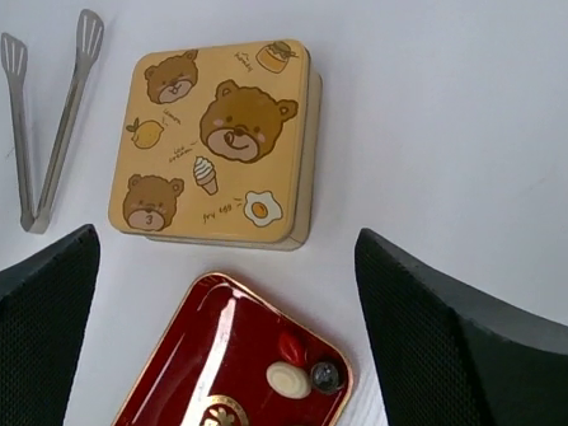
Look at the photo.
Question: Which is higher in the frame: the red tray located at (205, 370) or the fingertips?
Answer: the fingertips

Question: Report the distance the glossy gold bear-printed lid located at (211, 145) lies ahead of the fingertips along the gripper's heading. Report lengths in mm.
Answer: 227 millimeters

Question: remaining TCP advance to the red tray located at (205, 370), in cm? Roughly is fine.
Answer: 8 centimeters

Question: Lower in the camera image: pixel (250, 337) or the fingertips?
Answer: pixel (250, 337)

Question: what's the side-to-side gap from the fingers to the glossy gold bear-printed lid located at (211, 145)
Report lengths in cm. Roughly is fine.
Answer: left by 2 centimeters

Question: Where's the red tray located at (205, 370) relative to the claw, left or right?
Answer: left

